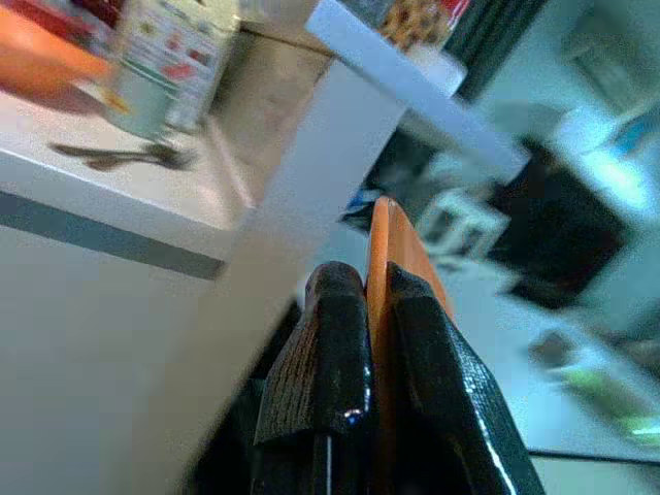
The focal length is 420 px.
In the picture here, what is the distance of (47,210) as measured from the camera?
34.9 centimetres

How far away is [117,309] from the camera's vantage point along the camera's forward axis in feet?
1.368

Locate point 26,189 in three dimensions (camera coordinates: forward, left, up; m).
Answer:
(0.331, 0.244, 0.047)

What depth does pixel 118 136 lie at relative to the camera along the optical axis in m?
0.489

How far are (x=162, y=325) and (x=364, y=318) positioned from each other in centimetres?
42.6

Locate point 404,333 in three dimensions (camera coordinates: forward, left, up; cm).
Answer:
(6.8, -1.2, -1.4)

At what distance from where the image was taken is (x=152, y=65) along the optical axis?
0.590m

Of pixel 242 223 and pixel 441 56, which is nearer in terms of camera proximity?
pixel 242 223

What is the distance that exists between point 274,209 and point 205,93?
30.9 cm

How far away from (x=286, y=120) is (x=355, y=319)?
401 mm

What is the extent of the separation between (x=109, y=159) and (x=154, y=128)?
5.39 inches

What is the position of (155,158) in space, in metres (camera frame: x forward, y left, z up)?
(0.494, 0.211, 0.106)

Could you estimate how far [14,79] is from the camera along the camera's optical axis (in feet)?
1.399

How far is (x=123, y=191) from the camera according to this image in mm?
372

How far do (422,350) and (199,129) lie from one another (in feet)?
2.216

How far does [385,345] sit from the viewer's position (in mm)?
73

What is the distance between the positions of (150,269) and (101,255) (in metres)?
0.045

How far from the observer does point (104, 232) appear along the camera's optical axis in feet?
1.235

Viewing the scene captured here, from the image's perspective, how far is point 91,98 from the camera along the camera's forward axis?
21.83 inches

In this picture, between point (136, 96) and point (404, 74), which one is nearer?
point (404, 74)

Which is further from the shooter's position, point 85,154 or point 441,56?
point 441,56
